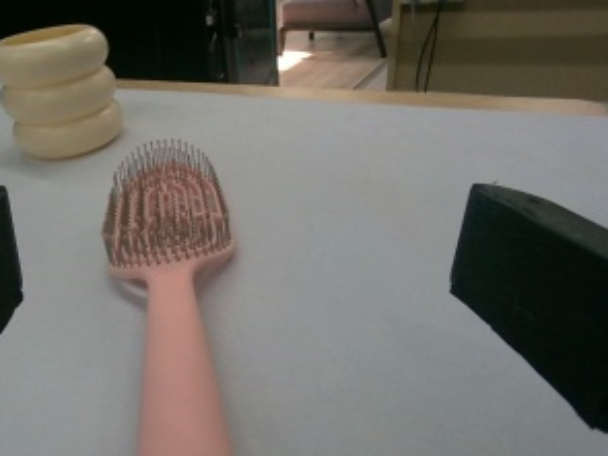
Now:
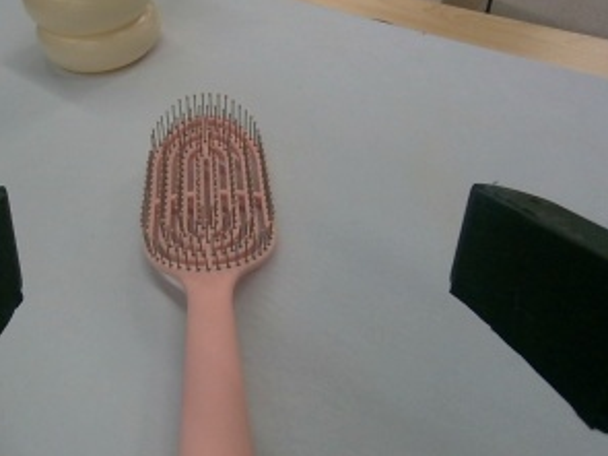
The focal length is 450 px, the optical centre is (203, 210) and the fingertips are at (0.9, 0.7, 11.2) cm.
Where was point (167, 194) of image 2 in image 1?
[130, 222]
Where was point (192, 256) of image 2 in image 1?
[153, 257]
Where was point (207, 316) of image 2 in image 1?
[168, 298]
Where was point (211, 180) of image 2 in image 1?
[170, 208]
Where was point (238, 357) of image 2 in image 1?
[202, 336]
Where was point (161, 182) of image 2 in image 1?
[124, 214]
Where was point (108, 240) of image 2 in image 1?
[72, 269]
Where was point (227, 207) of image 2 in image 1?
[186, 224]
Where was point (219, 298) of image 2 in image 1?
[180, 282]
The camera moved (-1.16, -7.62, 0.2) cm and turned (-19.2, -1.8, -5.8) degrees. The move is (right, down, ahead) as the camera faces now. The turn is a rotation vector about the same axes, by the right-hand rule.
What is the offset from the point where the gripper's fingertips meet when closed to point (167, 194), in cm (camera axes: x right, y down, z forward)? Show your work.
Same point in image 1: (130, 222)
Lens distortion: small
Without the rotation = (130, 222) rotated by (19.2, 1.8, 5.8) degrees = (148, 60)
Disparity in y = 60 - 194 = -134 px
Pixels from centre = 60 - 210 = -150 px
Depth = (focal length · move down - pixels from centre · move ahead) / disparity = (450 · (-7.62) - (-150) · 0.2) / (-134) = (-3429 - (-30)) / (-134) = -3399 / (-134) = 25.4 cm
Right of the camera = (x - centre x) · depth / focal length = (167 - 203) · 25.4 / 450 = -2.0 cm
Down from the camera = (y - centre y) · depth / focal length = (194 - 210) · 25.4 / 450 = -0.9 cm
From the fingertips = (right, down, depth) - fingertips = (-2.0, -0.9, 25.4) - (0.9, 0.7, 11.2) = (-2.9, -1.6, 14.2) cm
If I closed now, would that point be between the fingertips? no
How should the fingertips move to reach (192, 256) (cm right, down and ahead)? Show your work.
Same point in image 1: (153, 257)
Lens distortion: small
Without the rotation = (153, 257) rotated by (19.2, 1.8, 5.8) degrees = (170, 100)
Disparity in y = 100 - 256 = -156 px
Pixels from centre = 100 - 210 = -110 px
Depth = (focal length · move down - pixels from centre · move ahead) / disparity = (450 · (-7.62) - (-110) · 0.2) / (-156) = (-3429 - (-22)) / (-156) = -3407 / (-156) = 21.8 cm
Right of the camera = (x - centre x) · depth / focal length = (192 - 203) · 21.8 / 450 = -0.5 cm
Down from the camera = (y - centre y) · depth / focal length = (256 - 210) · 21.8 / 450 = 2.2 cm
From the fingertips = (right, down, depth) - fingertips = (-0.5, 2.2, 21.8) - (0.9, 0.7, 11.2) = (-1.4, 1.5, 10.6) cm
If I closed now, would that point be between the fingertips? no
